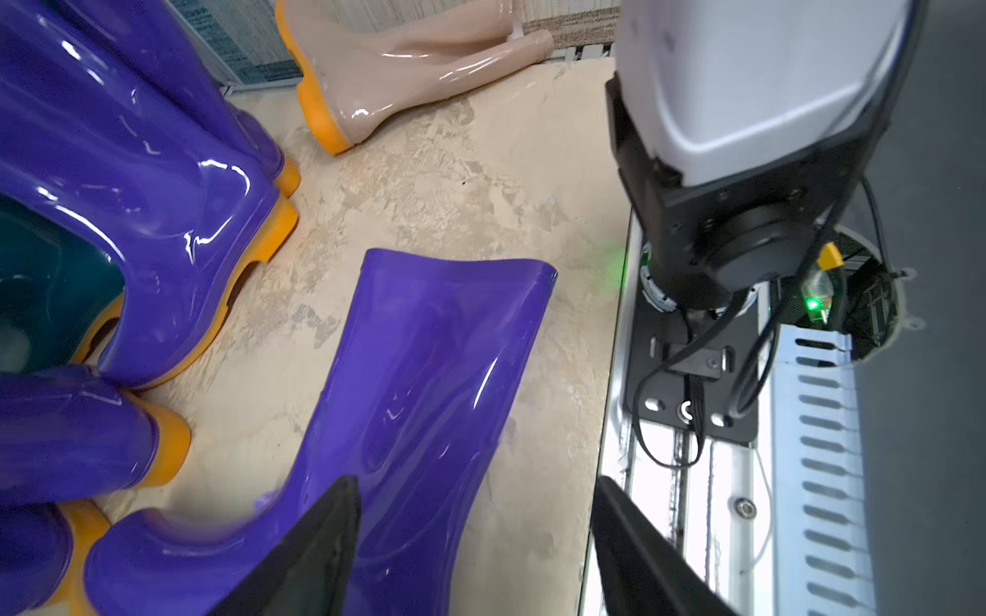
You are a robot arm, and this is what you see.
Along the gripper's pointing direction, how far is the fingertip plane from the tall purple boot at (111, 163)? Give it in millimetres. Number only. 250
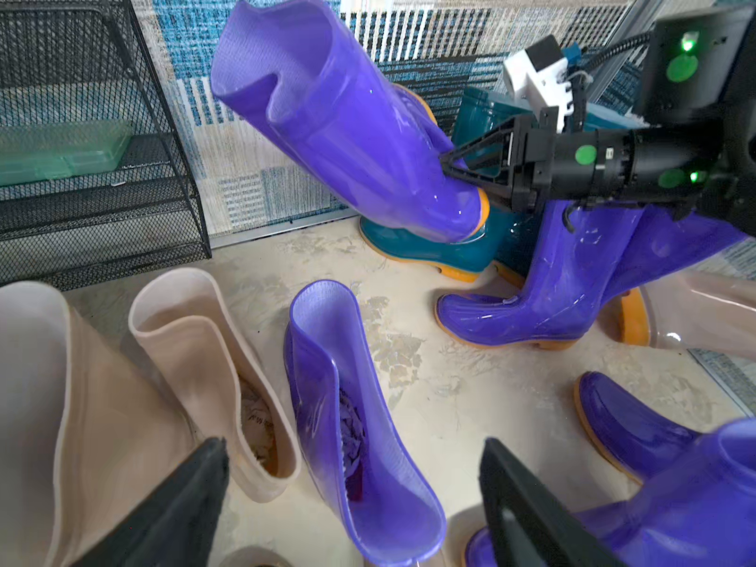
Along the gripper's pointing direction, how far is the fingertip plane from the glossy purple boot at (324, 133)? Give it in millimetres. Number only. 175
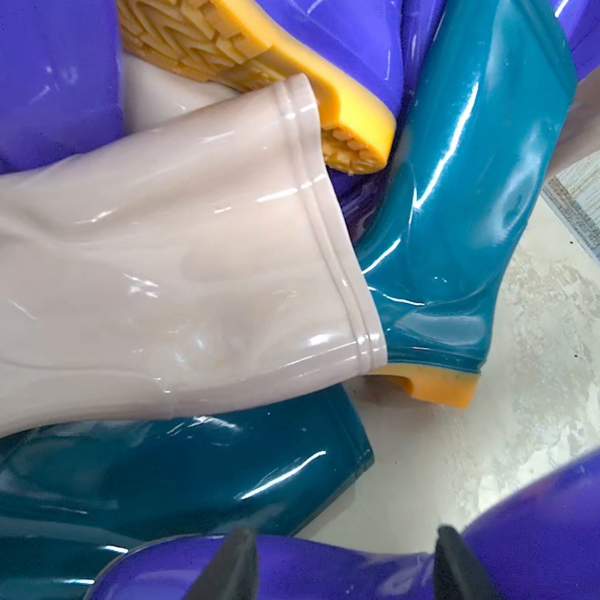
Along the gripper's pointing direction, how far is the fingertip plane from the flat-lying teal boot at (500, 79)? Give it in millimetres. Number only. 253
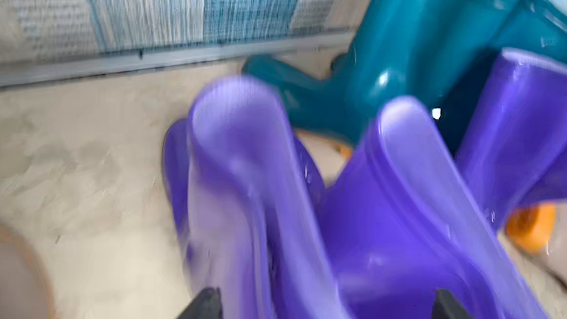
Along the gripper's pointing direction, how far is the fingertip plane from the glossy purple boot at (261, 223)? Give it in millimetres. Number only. 43
